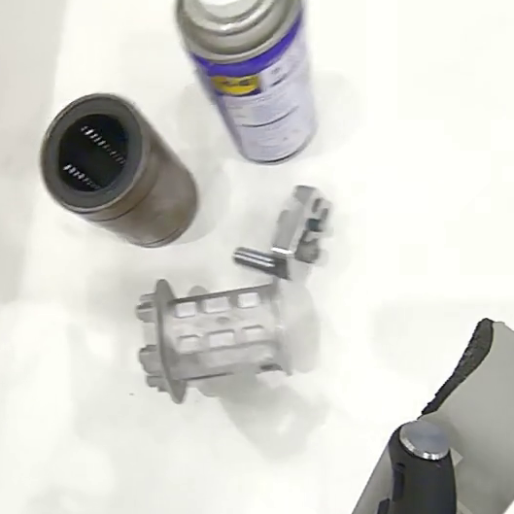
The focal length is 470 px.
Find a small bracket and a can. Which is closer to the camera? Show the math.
Small bracket: pixel (300, 231), depth ≈ 21.1 cm
Can: pixel (249, 72), depth ≈ 15.7 cm
Comparison: 15.7 < 21.1
Answer: can
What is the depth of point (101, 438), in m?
0.257
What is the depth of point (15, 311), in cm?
27.7
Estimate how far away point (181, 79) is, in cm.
25.8
